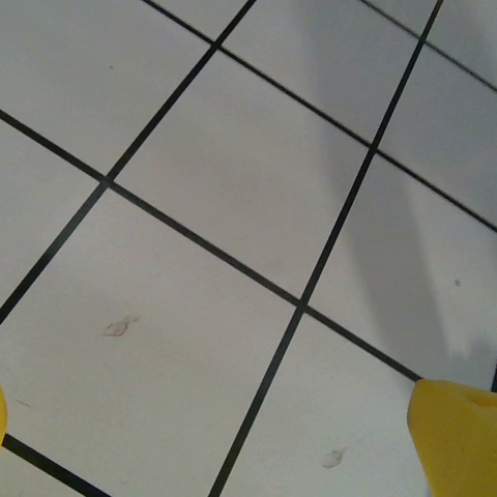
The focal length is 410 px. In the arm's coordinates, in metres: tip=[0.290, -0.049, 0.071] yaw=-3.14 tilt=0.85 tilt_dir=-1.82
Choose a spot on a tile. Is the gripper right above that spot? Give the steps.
Tile: pixel (90, 82)
Spot straight below the gripper: (157, 400)
Offset right in the picture ≈ -0.037 m
Offset up in the picture ≈ 0.138 m
Picture right, in the arm's axes = (cos(yaw), sin(yaw)) = (cos(-3.14), sin(-3.14)) = (-1.000, -0.002)
Picture up, in the arm's axes = (-sin(yaw), cos(yaw)) = (0.002, -1.000)
Move = offset right · picture right + offset up · picture up = -0.037 · (-1.000, -0.002) + 0.138 · (0.002, -1.000) = (0.037, -0.138) m
Target = tip + move = (0.290, -0.049) + (0.037, -0.138) = (0.327, -0.187) m
Distance to move = √(0.037² + (-0.138)²) = 0.143 m
Lined up (within 0.02 m)? 0.143 ≥ 0.02, so no
